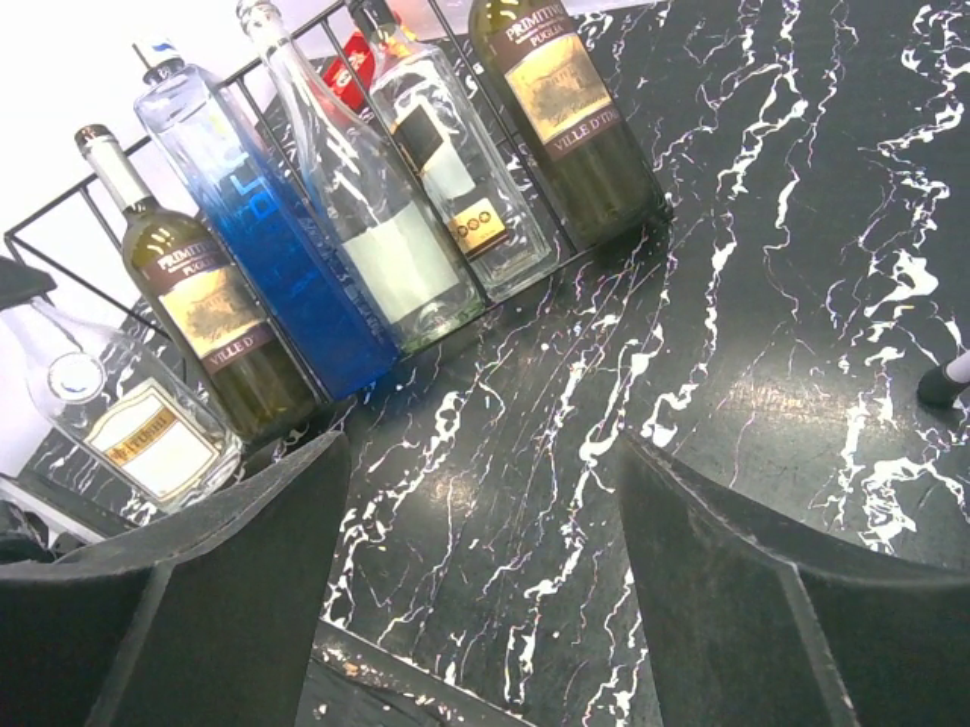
(1) Would a ruler show the blue bottle at (193,120) as wider than 40 mm? True or false?
Solution: True.
(2) What's the real length of the blue bottle at (193,120), longest dimension? Measure in mm. No need to be exact.
Solution: 303
(3) how far apart the blue bottle at (193,120) and the dark wine bottle at (176,264)
Measure in mm. No need to be exact.
Solution: 111
